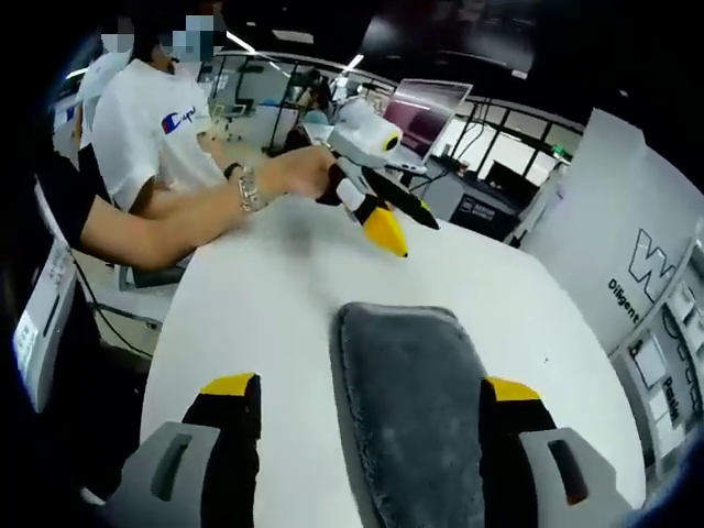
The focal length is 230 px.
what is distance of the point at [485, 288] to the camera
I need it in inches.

17.3 in.

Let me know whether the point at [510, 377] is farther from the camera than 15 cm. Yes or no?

Yes.

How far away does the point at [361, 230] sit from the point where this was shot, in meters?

0.433 m.

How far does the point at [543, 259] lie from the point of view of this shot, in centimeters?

202.7 cm.

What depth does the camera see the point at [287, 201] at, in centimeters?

42.7 cm.

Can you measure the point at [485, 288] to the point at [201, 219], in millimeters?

517 mm.

